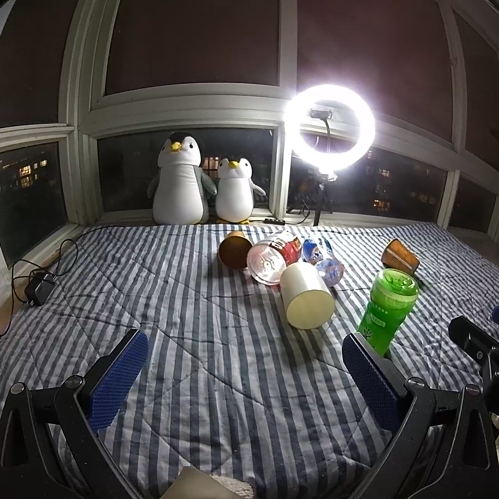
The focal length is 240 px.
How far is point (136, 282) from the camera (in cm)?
42.9
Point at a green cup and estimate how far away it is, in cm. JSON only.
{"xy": [394, 291], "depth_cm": 24.2}
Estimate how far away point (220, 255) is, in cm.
47.8
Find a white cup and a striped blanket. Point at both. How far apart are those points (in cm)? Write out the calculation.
White cup: at (307, 297), depth ≈ 32.1 cm
Striped blanket: at (243, 395), depth ≈ 24.3 cm
Gap across the image ≈ 13.8 cm
Depth gap = 32.1 − 24.3 = 7.8 cm
Total distance = √(gap across the image² + depth gap²) = √(13.8² + 7.8²) = 15.9 cm
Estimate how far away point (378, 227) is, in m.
0.808
